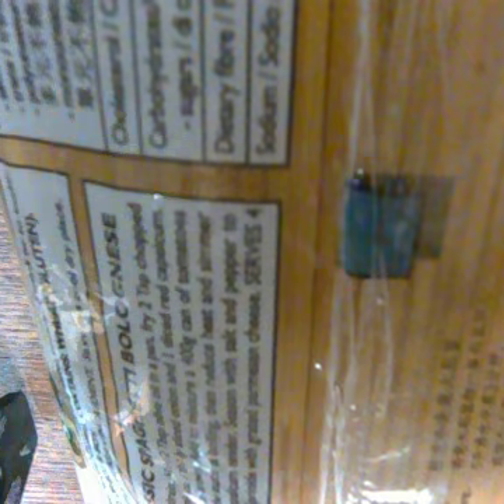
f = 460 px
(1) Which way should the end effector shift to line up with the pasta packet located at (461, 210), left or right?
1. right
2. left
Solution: 1. right
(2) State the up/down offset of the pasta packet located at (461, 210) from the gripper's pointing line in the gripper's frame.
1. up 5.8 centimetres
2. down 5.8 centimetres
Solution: 1. up 5.8 centimetres
